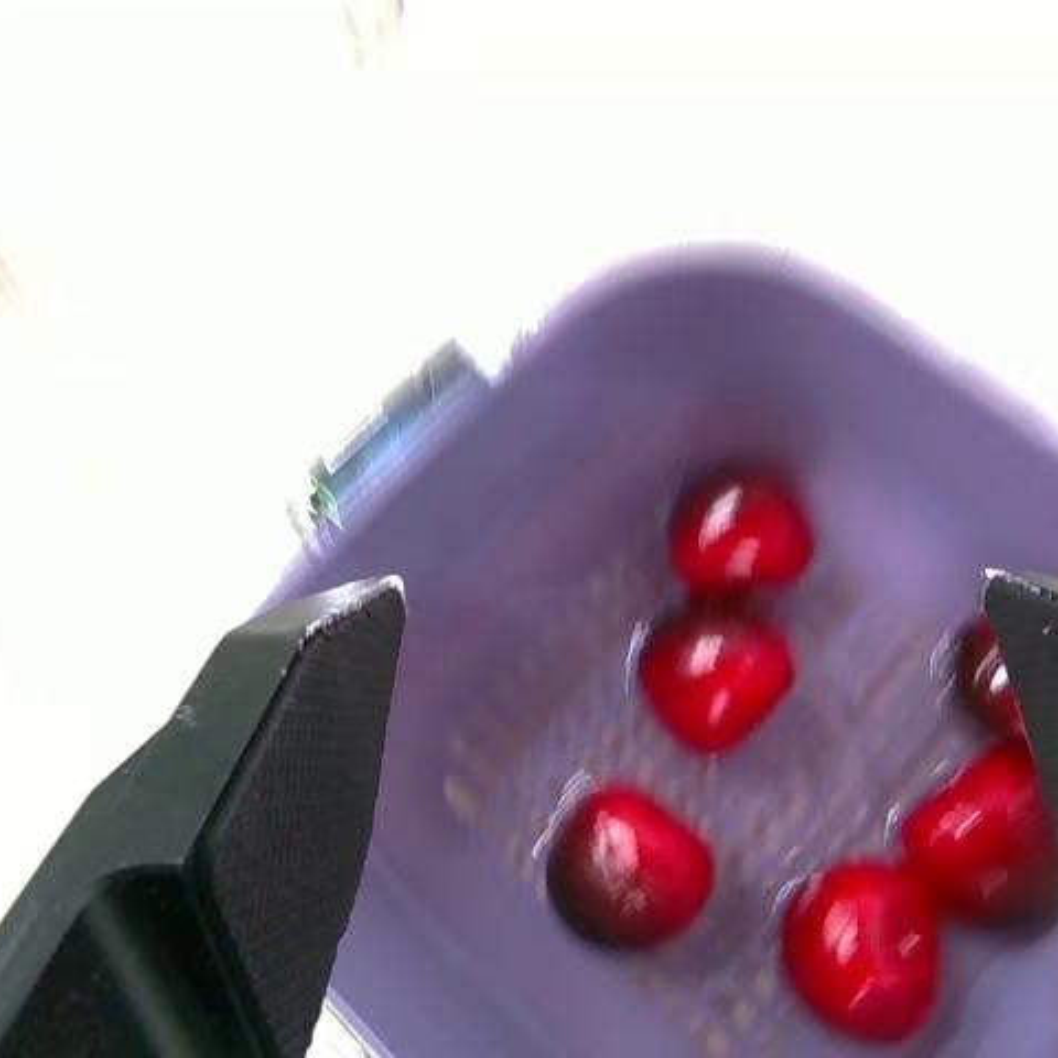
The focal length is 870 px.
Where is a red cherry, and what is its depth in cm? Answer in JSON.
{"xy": [862, 957], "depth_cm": 15.4}
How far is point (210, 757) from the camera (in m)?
0.062
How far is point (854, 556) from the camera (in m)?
0.195
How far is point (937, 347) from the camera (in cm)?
14.0
